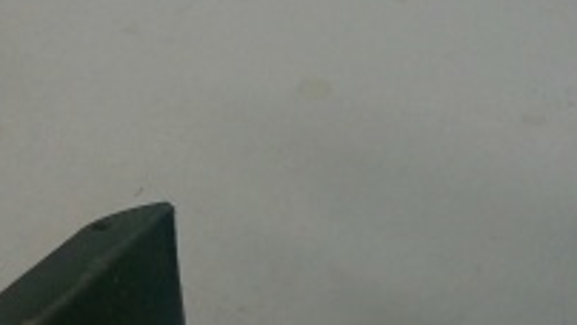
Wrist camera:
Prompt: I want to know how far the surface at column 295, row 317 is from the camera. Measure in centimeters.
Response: 13.2 cm

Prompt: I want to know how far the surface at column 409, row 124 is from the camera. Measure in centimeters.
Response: 15.4 cm

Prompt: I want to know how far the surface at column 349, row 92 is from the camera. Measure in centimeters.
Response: 16.3 cm

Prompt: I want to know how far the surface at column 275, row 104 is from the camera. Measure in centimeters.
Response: 16.5 cm

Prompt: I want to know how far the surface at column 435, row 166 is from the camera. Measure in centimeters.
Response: 14.6 cm

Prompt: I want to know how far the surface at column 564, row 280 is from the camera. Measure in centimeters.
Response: 12.4 cm

